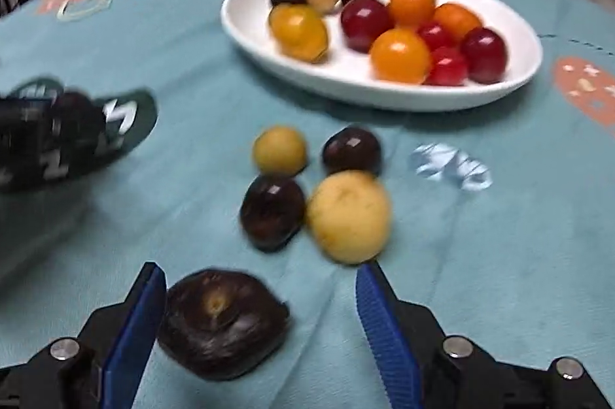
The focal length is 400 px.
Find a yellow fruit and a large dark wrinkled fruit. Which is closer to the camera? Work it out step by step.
Yellow fruit: at (351, 208), depth ≈ 15.5 cm
Large dark wrinkled fruit: at (223, 320), depth ≈ 12.7 cm
Compare the depths: 12.7 < 15.5
Closer: large dark wrinkled fruit
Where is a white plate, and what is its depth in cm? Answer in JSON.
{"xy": [426, 99], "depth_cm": 20.5}
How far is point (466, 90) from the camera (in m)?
0.20
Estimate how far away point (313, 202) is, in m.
0.17
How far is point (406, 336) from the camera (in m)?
0.08
